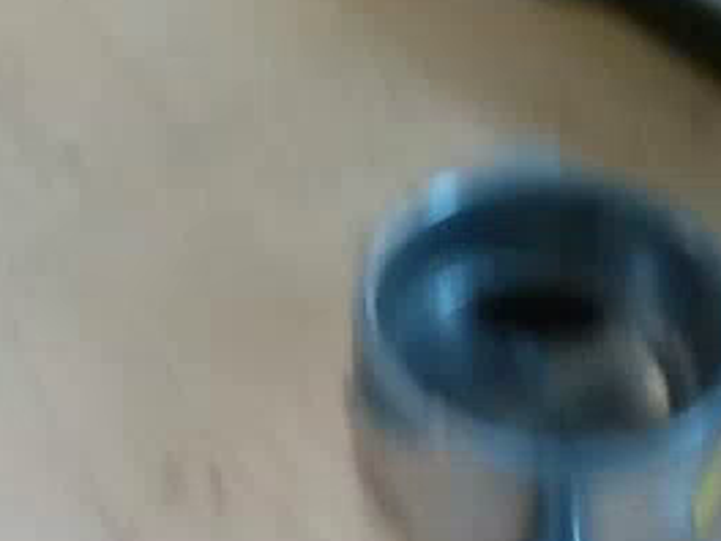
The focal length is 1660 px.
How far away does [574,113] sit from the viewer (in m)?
0.319

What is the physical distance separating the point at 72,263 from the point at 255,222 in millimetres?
33

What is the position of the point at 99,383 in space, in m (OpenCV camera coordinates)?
(-0.044, 0.019, 0.283)

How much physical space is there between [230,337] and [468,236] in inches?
1.98

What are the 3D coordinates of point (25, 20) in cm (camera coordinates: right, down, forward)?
(-6.8, -5.1, 34.1)

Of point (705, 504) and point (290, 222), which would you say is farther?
point (290, 222)

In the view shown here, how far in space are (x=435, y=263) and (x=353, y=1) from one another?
3.88 inches

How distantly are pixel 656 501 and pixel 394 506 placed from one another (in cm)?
4.6

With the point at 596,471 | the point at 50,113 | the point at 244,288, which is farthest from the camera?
the point at 50,113

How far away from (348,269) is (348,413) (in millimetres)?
32

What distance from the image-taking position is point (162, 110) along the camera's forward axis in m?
0.324

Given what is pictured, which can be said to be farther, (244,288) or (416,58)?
(416,58)

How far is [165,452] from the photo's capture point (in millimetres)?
273

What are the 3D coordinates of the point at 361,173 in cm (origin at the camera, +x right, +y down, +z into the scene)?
(0.0, -1.8, 31.1)

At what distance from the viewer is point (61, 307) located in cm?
29.4

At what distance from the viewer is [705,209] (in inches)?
11.89

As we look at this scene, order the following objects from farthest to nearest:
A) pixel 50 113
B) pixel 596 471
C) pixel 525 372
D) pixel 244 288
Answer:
pixel 50 113 → pixel 244 288 → pixel 525 372 → pixel 596 471

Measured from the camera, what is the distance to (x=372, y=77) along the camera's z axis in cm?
32.7

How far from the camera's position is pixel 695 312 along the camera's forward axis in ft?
0.830

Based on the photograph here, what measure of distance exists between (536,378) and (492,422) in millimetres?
11

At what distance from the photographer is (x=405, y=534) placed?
0.858ft

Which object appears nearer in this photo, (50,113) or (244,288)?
(244,288)

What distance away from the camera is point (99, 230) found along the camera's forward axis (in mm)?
304
